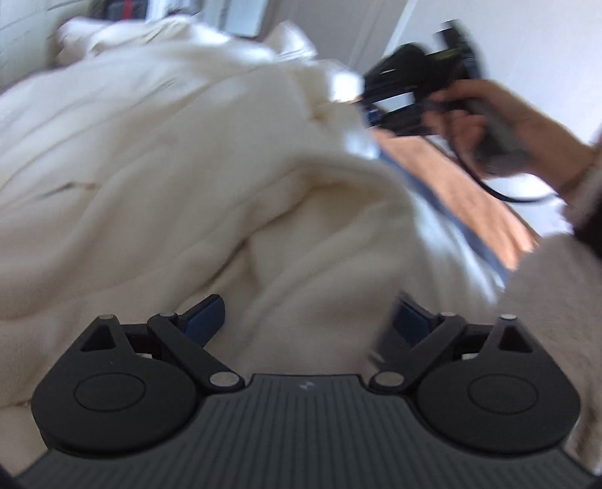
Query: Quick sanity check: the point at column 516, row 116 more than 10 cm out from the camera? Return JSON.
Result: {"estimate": true}
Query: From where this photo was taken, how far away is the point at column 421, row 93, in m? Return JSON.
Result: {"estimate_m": 0.234}
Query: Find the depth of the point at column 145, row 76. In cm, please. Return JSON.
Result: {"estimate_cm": 25.1}
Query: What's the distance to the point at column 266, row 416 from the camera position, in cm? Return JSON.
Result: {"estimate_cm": 5.0}
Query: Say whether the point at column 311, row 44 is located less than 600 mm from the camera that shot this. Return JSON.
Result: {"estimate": false}
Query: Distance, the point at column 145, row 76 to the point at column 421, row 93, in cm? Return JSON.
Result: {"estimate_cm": 30.5}
